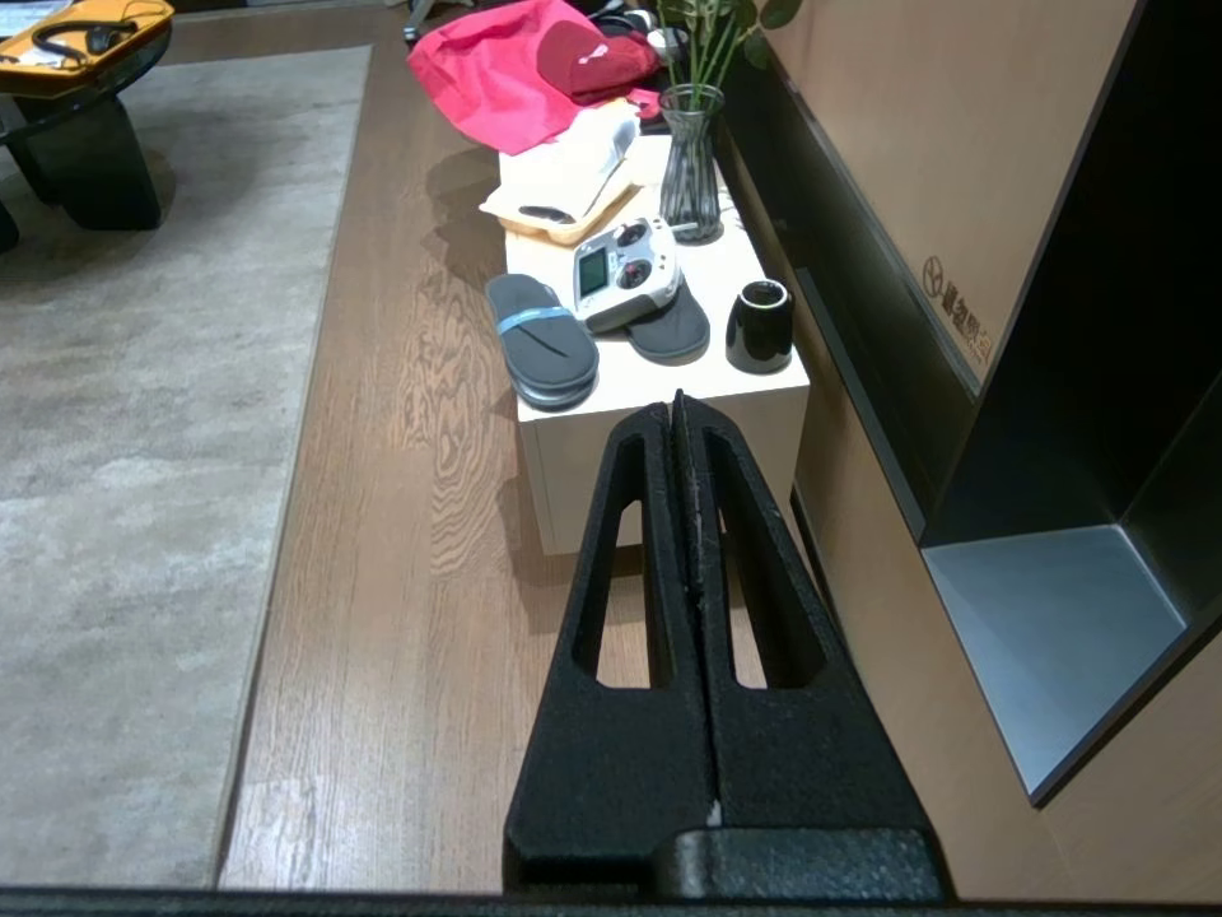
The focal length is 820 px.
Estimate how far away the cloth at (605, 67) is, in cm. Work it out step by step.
True size ≈ 22.1 cm
Opposite edges: (538, 53), (645, 76)
Apparent size = sqrt((645 - 538)^2 + (76 - 53)^2) = 109 px
Depth = focal length * true size / apparent size = 820 * 22.1 / 109 = 166.3 cm
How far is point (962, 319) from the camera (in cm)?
79.9
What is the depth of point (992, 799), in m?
0.81
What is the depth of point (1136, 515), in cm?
90.7
